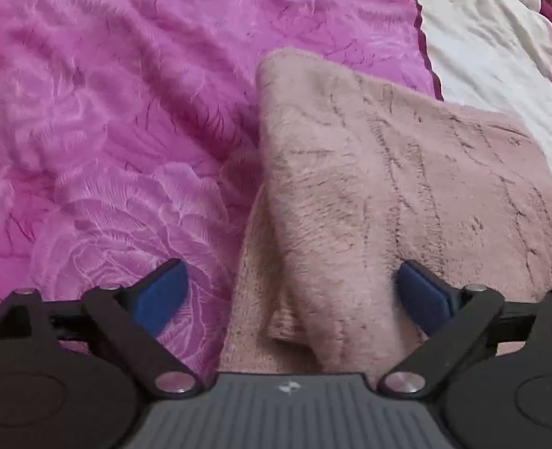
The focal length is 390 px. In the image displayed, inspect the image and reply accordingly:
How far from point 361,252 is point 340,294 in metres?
0.020

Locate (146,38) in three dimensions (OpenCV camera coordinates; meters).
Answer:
(-0.084, -0.115, 0.216)

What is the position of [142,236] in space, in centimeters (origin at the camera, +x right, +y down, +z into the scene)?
(-5.8, 0.6, 16.3)

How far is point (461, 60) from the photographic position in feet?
1.181

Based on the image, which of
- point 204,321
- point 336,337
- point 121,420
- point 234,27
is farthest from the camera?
point 234,27

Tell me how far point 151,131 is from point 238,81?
0.068 meters

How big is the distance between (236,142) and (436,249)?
0.379 ft

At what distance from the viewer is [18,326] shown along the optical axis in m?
0.082

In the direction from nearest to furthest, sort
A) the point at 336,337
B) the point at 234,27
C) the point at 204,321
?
1. the point at 336,337
2. the point at 204,321
3. the point at 234,27

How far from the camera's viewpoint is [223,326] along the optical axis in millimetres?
154

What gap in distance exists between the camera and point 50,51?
19.8cm

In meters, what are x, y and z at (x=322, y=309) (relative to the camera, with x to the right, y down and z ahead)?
(0.015, 0.028, 0.125)

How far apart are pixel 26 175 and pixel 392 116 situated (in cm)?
19.5

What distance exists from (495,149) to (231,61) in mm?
182

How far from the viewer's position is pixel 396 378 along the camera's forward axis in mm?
64

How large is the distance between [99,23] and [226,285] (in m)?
0.200

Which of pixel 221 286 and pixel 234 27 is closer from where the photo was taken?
pixel 221 286

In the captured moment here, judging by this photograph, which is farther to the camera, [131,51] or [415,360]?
[131,51]

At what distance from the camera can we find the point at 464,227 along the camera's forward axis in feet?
0.542

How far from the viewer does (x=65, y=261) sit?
0.147m

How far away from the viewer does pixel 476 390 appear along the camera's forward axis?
2.20 inches

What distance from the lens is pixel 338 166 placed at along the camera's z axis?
15.7 cm

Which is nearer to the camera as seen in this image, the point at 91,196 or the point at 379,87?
the point at 91,196
